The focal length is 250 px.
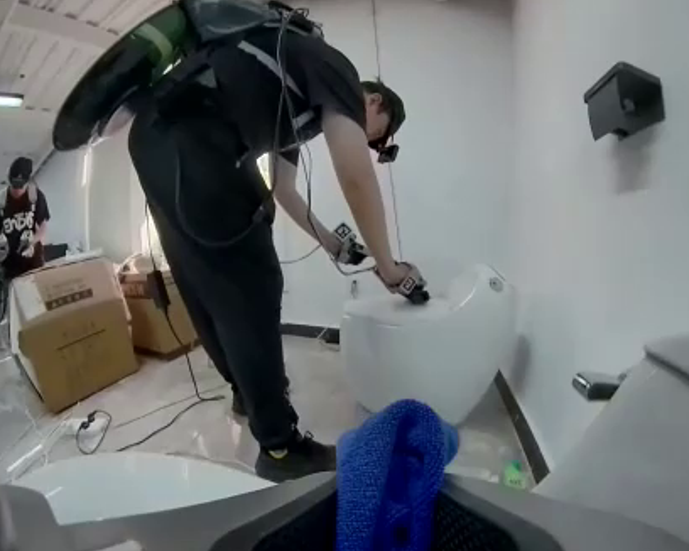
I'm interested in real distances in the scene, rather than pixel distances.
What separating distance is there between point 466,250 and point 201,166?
132.0 centimetres

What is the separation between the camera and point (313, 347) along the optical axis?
1.650m

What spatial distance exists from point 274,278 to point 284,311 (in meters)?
1.358

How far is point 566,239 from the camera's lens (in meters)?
0.652

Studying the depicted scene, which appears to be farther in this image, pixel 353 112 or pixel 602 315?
pixel 353 112

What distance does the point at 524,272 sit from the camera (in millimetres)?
970

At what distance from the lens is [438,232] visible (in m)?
1.463

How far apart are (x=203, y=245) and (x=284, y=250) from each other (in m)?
1.322

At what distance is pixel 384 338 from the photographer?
815mm

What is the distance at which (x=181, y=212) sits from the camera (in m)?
0.529

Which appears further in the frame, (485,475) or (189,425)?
(189,425)

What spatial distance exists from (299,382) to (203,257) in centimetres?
85.9

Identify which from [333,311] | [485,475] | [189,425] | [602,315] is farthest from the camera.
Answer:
[333,311]

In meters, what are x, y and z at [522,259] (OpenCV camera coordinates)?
(0.801, -0.112, 1.010)

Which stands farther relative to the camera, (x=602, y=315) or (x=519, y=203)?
(x=519, y=203)

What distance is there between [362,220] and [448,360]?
0.501 m

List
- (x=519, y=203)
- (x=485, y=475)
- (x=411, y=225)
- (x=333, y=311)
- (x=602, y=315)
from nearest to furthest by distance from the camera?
(x=602, y=315), (x=485, y=475), (x=519, y=203), (x=411, y=225), (x=333, y=311)

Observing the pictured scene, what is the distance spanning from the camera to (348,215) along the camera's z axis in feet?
5.578

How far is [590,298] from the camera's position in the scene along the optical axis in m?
0.487

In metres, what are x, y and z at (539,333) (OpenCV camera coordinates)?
(0.704, 0.180, 0.740)

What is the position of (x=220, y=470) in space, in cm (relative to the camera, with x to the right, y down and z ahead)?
(-12.1, 16.6, 18.0)

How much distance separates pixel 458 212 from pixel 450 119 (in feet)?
1.902

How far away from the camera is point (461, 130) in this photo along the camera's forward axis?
1379 millimetres
